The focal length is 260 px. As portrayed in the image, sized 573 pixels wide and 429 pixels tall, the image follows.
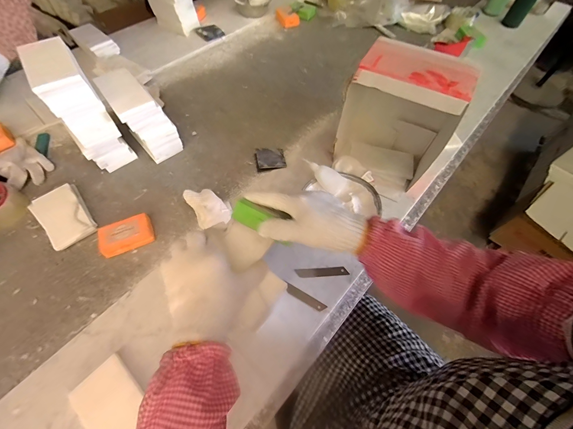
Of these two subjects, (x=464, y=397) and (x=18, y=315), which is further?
(x=18, y=315)

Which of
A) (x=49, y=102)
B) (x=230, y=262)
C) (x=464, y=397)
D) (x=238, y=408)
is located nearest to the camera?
(x=464, y=397)

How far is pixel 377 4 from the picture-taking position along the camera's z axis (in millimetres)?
1018

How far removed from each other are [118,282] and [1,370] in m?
0.21

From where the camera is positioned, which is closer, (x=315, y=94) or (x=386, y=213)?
(x=386, y=213)

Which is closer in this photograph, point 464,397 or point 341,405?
point 464,397

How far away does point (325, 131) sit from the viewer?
72.4cm

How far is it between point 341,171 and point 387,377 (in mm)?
411

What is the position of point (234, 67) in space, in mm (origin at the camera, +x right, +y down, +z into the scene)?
(-175, -497, 884)

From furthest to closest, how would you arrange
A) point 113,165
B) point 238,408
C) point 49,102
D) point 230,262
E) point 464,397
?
point 113,165 → point 49,102 → point 238,408 → point 230,262 → point 464,397

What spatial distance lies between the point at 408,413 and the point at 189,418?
0.20 meters

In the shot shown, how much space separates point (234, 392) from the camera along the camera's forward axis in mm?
258

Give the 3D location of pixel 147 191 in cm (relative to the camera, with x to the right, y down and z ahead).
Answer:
(-32.2, -5.3, 60.9)

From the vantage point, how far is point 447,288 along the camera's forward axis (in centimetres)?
32.0

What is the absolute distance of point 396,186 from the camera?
24.25 inches

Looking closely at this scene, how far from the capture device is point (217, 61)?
89.7 centimetres

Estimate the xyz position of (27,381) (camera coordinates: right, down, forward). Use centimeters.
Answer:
(-41.2, 26.6, 41.7)

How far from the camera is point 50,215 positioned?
54.2 cm

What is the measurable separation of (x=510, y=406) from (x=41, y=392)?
0.60m

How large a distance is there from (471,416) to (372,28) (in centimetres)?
123.4

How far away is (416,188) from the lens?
2.051 feet

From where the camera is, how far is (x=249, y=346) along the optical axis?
0.43 meters

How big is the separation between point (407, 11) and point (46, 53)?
115.3cm
